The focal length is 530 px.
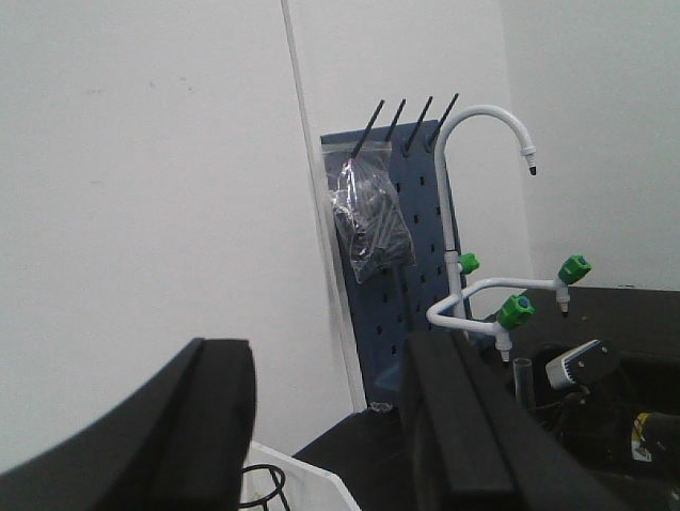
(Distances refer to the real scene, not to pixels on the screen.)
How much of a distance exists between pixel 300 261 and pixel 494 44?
0.920 meters

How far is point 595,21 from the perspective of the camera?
52.69 inches

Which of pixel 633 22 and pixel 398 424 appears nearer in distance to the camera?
pixel 398 424

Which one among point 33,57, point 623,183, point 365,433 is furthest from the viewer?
point 623,183

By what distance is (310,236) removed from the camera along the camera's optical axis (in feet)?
3.232

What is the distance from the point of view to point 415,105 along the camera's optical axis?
120.2 cm

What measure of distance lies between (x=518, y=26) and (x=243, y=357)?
5.173ft

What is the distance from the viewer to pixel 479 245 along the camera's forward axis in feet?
4.687

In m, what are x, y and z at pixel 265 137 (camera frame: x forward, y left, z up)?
(0.905, 0.129, 0.205)

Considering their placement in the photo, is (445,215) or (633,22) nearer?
(445,215)

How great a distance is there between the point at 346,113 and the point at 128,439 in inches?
39.94

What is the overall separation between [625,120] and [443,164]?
66.7cm

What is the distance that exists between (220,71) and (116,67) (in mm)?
171

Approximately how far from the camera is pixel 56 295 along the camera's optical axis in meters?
0.668

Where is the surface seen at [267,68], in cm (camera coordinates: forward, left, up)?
(90.6, 12.6, 32.6)

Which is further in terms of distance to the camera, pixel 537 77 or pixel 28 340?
pixel 537 77

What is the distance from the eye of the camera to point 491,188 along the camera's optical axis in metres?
1.467

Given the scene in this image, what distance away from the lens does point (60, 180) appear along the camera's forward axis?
0.669 m

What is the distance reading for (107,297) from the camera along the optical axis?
2.347 ft

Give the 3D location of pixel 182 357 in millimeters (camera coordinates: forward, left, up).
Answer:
(105, 31, -20)

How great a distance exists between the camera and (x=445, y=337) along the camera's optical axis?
0.113m

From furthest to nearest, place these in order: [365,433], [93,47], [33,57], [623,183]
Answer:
[623,183] → [365,433] → [93,47] → [33,57]

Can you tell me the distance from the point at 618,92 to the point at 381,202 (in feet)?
2.573
